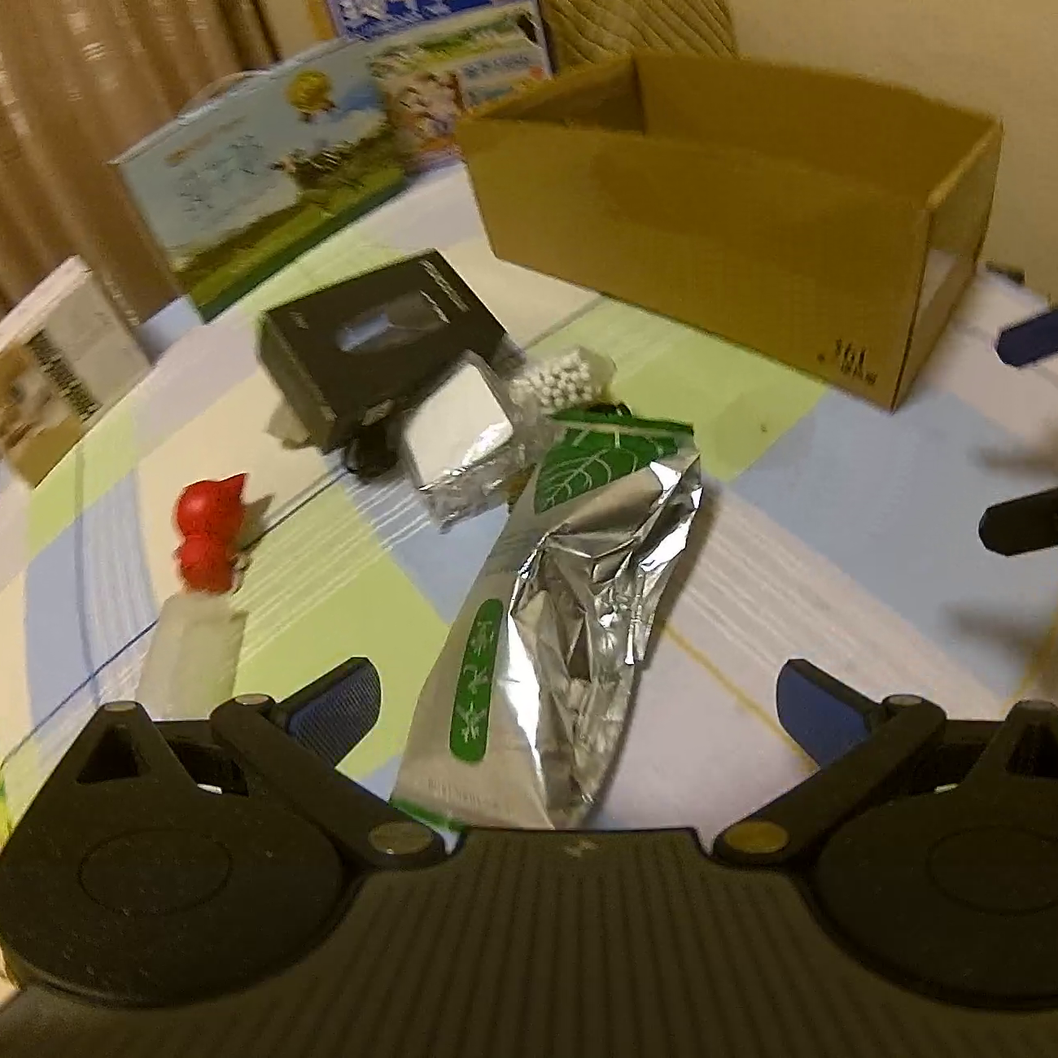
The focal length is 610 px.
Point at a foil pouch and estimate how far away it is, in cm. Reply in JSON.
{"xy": [524, 703], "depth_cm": 21.0}
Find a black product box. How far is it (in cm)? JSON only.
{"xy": [357, 351], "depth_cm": 29.9}
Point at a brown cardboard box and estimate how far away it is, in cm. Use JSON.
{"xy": [800, 215], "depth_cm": 25.3}
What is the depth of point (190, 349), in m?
0.487
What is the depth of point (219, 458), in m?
0.381
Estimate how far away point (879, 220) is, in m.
0.226
